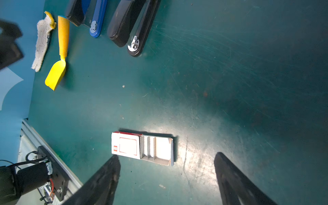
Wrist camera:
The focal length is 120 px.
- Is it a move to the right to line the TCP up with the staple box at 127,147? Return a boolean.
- False
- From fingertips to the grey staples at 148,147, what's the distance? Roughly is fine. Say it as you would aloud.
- Twelve centimetres.
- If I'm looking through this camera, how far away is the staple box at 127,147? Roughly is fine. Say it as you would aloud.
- Twenty-two centimetres.
